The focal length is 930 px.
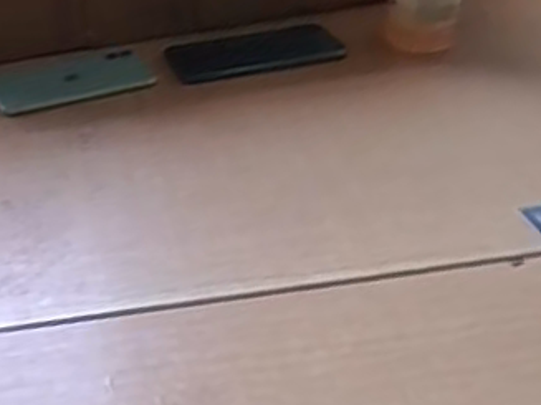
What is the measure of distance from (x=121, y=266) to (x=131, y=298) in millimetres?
34

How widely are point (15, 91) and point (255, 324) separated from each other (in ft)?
1.207

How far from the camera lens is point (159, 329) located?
1.889ft

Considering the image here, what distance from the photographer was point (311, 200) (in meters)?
0.679

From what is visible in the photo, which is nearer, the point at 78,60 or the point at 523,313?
the point at 523,313

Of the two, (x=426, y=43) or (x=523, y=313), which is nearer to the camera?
(x=523, y=313)

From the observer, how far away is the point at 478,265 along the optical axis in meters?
0.632

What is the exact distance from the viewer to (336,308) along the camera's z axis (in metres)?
0.593

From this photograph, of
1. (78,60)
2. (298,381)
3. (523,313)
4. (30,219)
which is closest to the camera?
(298,381)

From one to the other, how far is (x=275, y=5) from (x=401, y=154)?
27.1 centimetres

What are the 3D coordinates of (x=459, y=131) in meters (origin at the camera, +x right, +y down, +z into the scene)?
(0.147, -0.057, 0.771)

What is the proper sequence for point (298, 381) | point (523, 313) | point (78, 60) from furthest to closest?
point (78, 60) > point (523, 313) > point (298, 381)

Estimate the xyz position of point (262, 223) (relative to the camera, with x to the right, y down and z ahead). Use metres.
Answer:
(-0.006, 0.015, 0.655)

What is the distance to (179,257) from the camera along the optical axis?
627 mm

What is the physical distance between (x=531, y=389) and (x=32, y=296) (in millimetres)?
300

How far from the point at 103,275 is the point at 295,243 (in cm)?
13.0

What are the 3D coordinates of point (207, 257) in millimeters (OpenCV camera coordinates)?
(-42, 37, 627)

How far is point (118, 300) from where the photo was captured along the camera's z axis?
0.594m

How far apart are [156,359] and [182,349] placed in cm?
1.8

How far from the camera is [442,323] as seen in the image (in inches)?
23.04

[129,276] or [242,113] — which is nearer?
[129,276]

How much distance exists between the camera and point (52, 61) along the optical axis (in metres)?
0.861

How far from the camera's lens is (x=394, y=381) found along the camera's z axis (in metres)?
0.546
